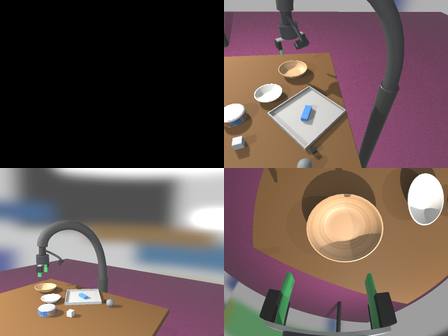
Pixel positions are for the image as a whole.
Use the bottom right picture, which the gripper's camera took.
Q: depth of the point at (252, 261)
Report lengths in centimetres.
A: 177.0
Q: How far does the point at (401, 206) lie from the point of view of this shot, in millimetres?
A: 163
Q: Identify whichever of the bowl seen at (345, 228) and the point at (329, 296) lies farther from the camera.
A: point at (329, 296)
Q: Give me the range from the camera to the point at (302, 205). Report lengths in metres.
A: 0.176
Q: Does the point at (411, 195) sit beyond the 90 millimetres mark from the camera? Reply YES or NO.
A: YES
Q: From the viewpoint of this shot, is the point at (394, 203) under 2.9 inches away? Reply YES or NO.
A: NO
